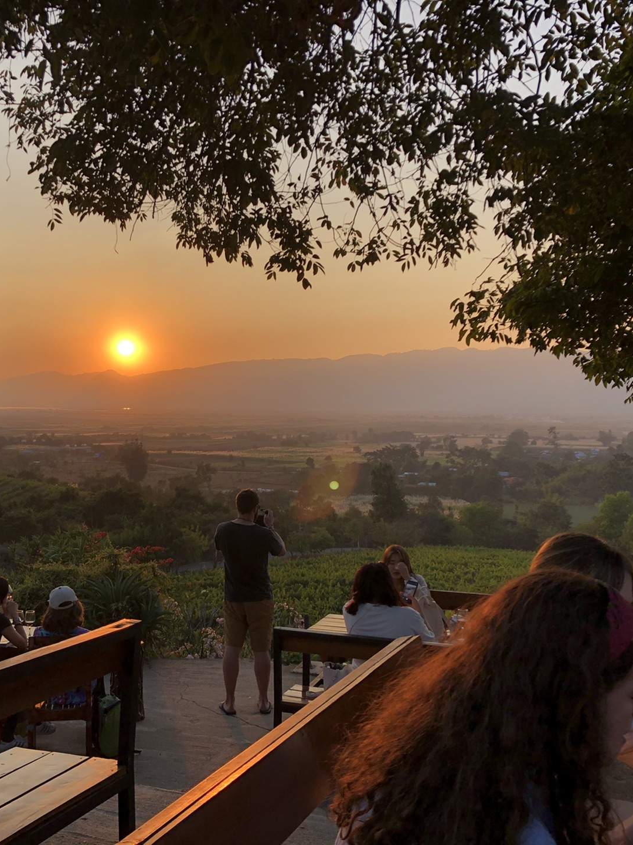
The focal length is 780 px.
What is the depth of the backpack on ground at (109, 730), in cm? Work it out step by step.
Endpoints: (110, 694), (107, 758)
Physical size ≈ 38.7 cm
Apparent size = sqrt((110 - 107)^2 + (758 - 694)^2) = 64 px
Depth = focal length * physical size / apparent size = 780 * 38.7 / 64 = 471.7 cm
